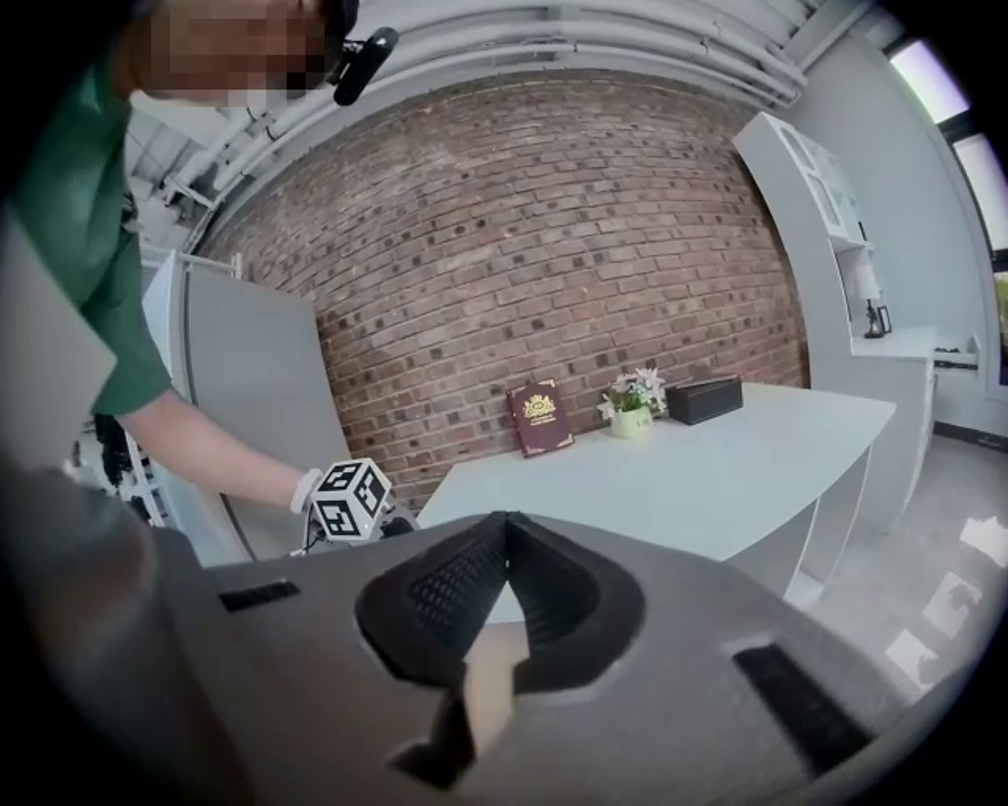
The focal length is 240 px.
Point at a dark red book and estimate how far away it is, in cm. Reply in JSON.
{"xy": [537, 410], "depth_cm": 73.0}
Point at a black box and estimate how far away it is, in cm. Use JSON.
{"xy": [695, 402], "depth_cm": 55.5}
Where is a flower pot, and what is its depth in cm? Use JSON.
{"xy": [627, 424], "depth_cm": 63.3}
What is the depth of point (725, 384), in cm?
53.6
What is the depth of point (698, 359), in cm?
75.8
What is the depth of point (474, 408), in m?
0.824
